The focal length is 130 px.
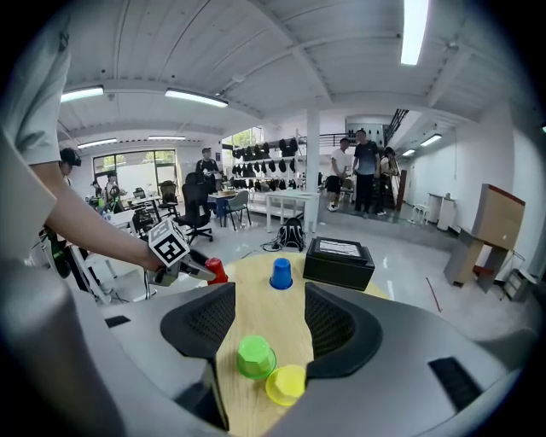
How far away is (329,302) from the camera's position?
0.060 m

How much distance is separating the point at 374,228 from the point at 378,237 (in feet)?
0.802

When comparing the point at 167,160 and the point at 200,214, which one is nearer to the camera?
the point at 200,214

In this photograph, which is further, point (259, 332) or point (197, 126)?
point (197, 126)

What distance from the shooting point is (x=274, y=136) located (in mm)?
4802

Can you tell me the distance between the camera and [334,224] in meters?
2.817

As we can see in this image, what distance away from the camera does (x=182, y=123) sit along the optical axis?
2893mm

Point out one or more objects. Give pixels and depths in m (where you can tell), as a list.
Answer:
- green cup (253, 356)
- blue cup (281, 274): 0.357 m
- yellow cup (286, 385)
- pale wood-grain table (255, 311): 0.288 m
- black box (339, 263): 0.334 m

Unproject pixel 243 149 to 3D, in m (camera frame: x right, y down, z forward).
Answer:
(-0.705, -1.837, 3.105)

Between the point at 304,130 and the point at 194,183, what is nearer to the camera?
the point at 194,183

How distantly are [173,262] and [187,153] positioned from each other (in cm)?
625.9

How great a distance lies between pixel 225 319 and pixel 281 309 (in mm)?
278

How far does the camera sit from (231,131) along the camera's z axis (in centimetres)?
383.2

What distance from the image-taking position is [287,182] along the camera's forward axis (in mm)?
2645

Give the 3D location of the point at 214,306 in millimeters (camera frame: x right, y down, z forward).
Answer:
(-34, 53, 67)

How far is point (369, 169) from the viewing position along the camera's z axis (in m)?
2.117

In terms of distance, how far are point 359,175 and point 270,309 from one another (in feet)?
9.767

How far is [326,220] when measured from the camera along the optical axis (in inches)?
115.77
